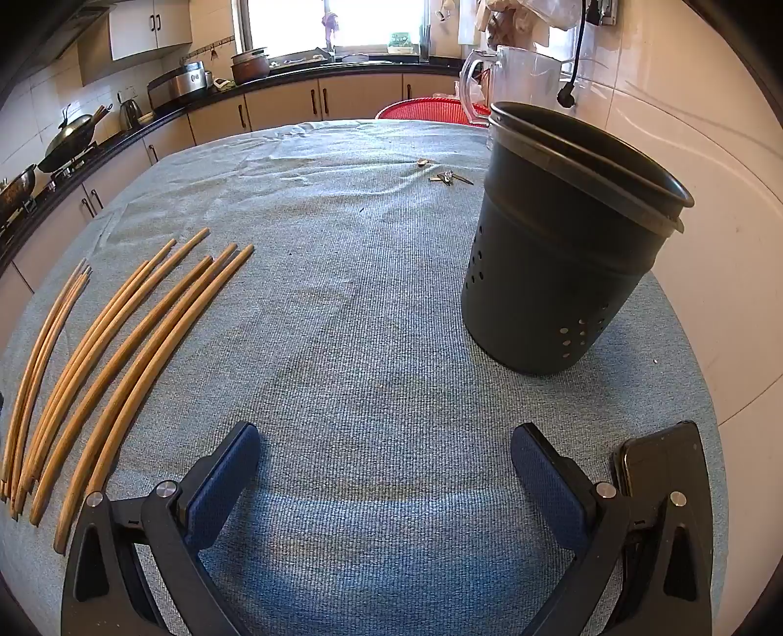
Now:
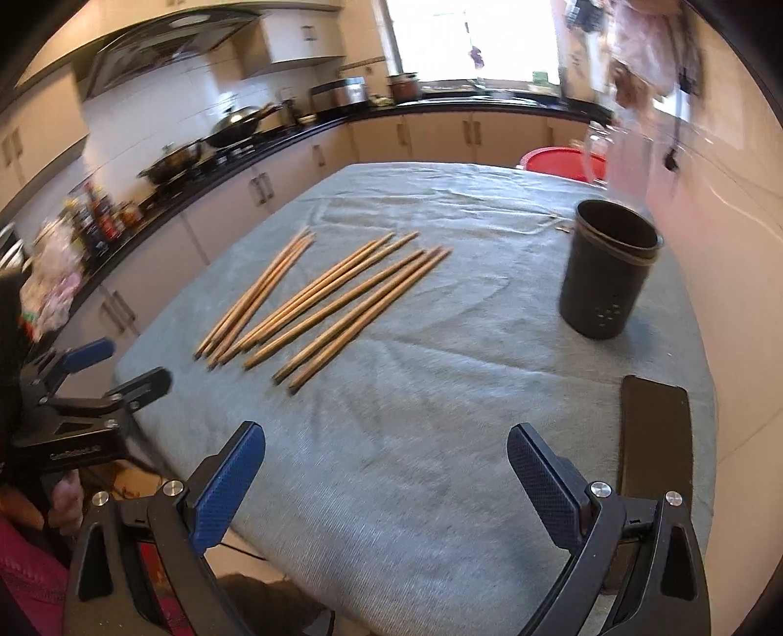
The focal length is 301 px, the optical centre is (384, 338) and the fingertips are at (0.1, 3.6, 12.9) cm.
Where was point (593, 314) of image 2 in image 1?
[555, 335]
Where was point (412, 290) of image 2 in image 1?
[182, 348]
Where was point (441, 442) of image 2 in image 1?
out of view
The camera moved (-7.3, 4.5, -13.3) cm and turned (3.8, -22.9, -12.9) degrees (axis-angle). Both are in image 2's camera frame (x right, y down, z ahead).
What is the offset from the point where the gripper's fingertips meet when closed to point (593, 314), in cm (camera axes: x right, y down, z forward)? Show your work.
Match in image 1: (555, 335)
Lens distortion: too large to triangulate
Depth by eye ≈ 20.4 cm
Right of the camera ≈ 17.3 cm
Down from the camera ≈ -2.0 cm
Offset = (right, down, depth) − fingertips = (17.3, -2.0, 20.4) − (0.1, 3.6, 12.9) = (17.2, -5.6, 7.5) cm
Between the fingers? no
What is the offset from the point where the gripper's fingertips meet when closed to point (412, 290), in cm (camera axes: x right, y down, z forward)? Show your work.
Match in image 1: (182, 348)
Lens distortion: too large to triangulate
Depth by eye ≈ 29.8 cm
Right of the camera = (x − centre x) × depth / focal length = (412 − 384) × 29.8 / 301 = 2.8 cm
Down from the camera = (y − centre y) × depth / focal length = (290 − 338) × 29.8 / 301 = -4.8 cm
Offset = (right, down, depth) − fingertips = (2.8, -4.8, 29.8) − (0.1, 3.6, 12.9) = (2.7, -8.4, 16.9) cm
Between the fingers? no
